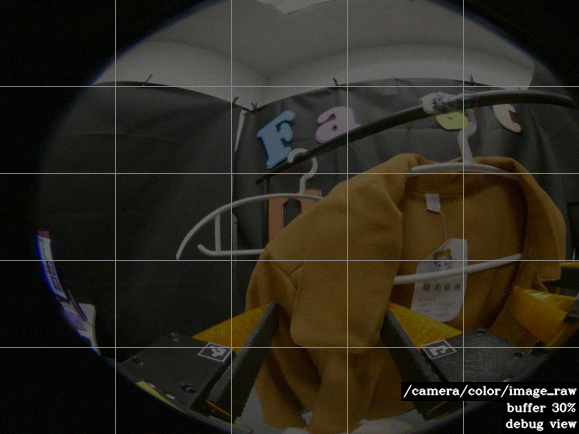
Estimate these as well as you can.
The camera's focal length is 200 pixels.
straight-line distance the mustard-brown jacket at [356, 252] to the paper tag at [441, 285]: 9.1 centimetres
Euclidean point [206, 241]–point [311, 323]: 84.4 centimetres
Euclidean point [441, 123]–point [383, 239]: 77.2 centimetres
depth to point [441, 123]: 48.6 centimetres
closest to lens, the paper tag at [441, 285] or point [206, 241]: the paper tag at [441, 285]
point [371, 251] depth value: 9.7 centimetres
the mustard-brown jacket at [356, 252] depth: 9.8 centimetres
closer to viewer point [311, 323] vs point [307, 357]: point [311, 323]
